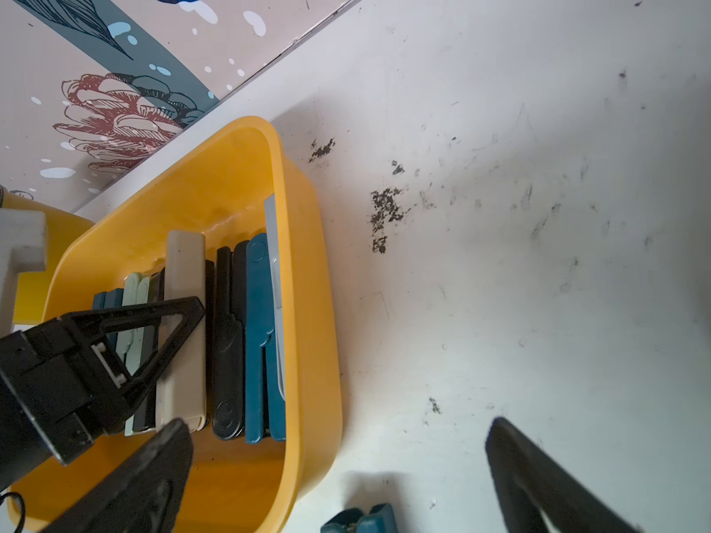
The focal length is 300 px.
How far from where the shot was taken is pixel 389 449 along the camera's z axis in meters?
0.183

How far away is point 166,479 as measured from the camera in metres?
0.081

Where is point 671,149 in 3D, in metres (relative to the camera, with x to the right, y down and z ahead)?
(0.153, -0.053, 0.154)

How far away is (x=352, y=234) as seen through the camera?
0.756 feet

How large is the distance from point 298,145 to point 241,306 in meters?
0.152

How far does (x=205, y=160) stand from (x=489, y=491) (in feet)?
0.911

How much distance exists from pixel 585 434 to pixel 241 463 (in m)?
0.219

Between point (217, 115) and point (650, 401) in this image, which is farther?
point (217, 115)

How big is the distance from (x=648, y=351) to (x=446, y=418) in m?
0.096

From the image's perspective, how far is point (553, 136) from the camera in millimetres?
180

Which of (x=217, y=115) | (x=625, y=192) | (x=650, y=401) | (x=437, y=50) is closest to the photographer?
(x=650, y=401)

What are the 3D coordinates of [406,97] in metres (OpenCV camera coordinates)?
(0.039, -0.125, 0.237)

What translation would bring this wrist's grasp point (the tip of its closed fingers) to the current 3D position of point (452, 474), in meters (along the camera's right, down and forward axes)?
(0.057, 0.055, 0.070)

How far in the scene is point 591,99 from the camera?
0.176m

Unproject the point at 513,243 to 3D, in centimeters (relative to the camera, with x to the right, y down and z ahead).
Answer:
(9.0, -1.2, 17.7)

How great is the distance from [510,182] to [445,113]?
70 millimetres

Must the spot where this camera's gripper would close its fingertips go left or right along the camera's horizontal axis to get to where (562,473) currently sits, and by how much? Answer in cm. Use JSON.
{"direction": "right", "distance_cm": 5.4}

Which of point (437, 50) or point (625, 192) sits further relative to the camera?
point (437, 50)

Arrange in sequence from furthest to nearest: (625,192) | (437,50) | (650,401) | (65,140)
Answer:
(65,140) > (437,50) > (625,192) > (650,401)

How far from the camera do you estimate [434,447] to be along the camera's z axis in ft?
0.564

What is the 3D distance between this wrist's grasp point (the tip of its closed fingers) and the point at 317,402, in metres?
0.064

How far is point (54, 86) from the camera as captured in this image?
14.89 inches

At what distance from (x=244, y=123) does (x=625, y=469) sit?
27.4cm

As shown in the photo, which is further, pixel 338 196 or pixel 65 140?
pixel 65 140

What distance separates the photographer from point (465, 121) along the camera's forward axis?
0.208 metres

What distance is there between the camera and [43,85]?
37.5 centimetres

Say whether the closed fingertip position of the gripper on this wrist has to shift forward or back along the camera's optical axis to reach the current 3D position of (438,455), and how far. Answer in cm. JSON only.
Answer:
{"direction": "forward", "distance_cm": 7.4}
